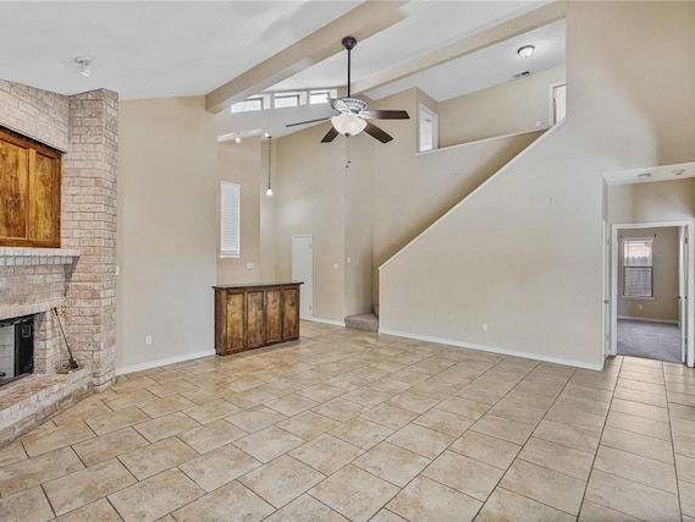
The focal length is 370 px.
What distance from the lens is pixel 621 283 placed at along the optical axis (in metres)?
9.50

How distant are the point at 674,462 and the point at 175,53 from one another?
536 centimetres

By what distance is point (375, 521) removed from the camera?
6.72ft

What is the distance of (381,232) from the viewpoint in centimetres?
827

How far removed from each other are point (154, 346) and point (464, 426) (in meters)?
3.84

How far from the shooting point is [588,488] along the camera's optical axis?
2425mm

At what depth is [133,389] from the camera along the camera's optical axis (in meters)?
3.94

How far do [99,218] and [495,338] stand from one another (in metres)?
5.59

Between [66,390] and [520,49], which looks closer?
[66,390]

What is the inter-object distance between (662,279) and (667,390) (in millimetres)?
6164

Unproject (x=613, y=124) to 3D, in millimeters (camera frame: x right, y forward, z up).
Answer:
(3400, 4892, 1754)

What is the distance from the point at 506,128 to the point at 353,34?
5.45 metres

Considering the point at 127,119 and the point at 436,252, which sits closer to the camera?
the point at 127,119

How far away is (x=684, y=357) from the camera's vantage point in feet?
17.9

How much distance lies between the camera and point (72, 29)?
2730mm

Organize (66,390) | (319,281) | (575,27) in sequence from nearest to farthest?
(66,390), (575,27), (319,281)

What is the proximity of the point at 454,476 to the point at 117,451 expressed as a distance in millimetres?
2434

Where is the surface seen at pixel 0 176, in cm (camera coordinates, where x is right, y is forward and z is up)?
(-305, 310, 74)

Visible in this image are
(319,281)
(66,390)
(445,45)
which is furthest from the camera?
(319,281)

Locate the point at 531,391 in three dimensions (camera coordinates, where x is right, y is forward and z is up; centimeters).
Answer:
(202, 416, -144)

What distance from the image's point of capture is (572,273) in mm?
5194

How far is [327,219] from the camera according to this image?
803cm

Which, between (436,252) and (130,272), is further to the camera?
(436,252)
